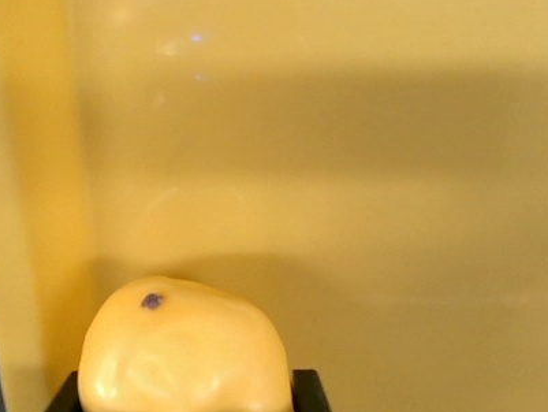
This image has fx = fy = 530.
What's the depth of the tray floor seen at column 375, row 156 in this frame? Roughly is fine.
16 cm
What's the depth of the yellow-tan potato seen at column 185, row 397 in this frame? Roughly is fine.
12 cm
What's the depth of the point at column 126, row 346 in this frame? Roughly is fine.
12 cm
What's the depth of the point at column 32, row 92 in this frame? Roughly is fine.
13 cm
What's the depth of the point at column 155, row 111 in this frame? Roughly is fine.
15 cm
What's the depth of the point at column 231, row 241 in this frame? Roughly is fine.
16 cm
